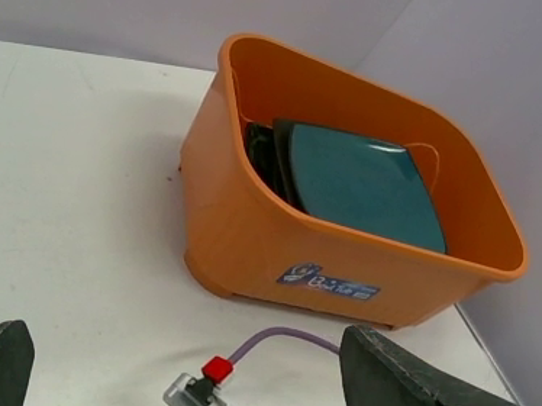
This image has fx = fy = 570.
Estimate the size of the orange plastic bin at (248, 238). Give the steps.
Physical size: about 38.6 cm
Edges: (185, 144), (519, 275)
Size in the image = sqrt((519 - 185)^2 + (275 - 144)^2) = 359 px
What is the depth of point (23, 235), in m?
0.554
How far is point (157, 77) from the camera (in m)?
0.793
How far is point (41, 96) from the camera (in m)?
0.669
